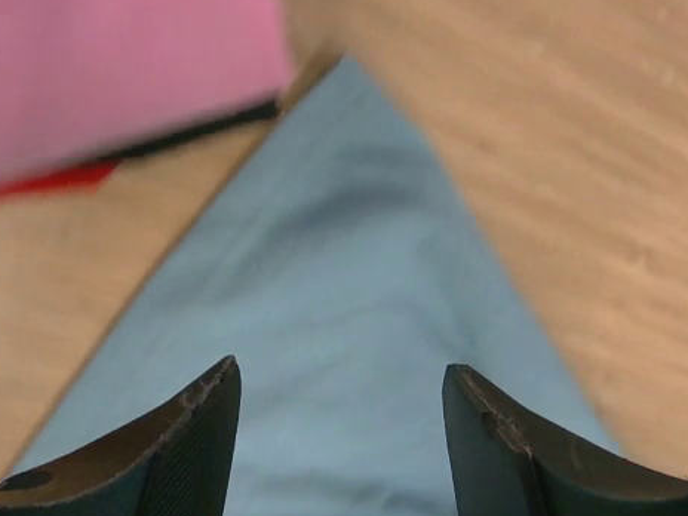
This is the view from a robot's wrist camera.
[request] please estimate depth for the cloth at (338,269)
[reply] About 253 millimeters
[request] Need the left-right offset of the cloth at (338,269) wrt the fingertips.
[reply] Left by 5 millimeters
